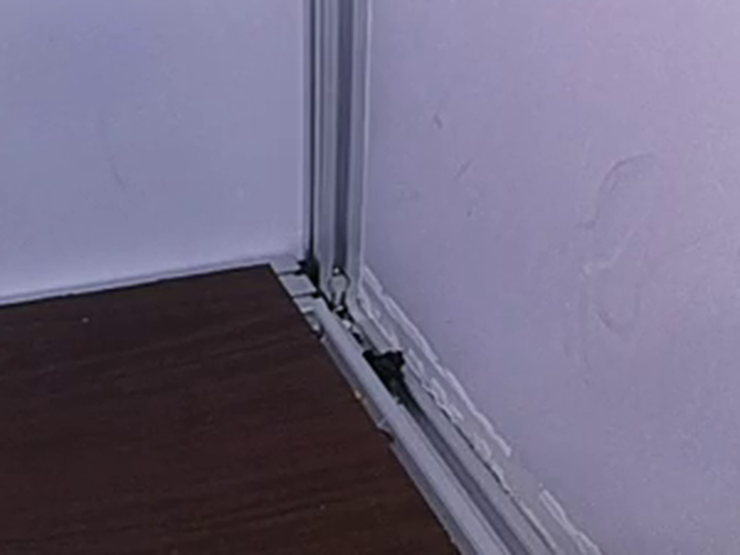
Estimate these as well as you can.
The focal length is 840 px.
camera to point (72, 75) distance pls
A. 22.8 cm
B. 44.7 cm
B
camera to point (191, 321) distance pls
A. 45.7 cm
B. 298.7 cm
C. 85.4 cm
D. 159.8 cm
A
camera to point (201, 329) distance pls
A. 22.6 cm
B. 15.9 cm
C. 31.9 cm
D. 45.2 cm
D
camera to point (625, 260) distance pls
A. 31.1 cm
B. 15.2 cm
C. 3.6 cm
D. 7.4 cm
A
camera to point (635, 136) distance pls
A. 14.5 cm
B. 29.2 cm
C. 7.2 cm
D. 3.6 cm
B
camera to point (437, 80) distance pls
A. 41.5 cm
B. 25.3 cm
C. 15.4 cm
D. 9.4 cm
A
